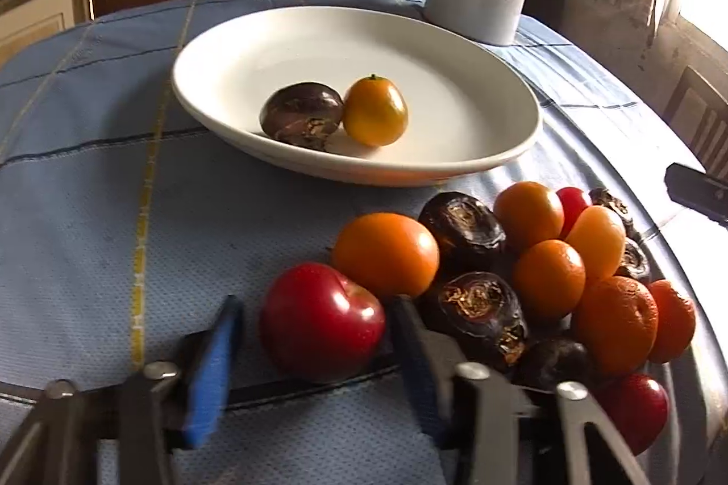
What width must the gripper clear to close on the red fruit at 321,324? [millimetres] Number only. 38
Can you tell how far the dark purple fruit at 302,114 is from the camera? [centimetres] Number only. 15.8
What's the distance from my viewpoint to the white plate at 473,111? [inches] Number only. 9.3
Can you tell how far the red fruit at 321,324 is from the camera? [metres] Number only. 0.097
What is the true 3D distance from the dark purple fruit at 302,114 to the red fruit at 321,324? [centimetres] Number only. 10.0
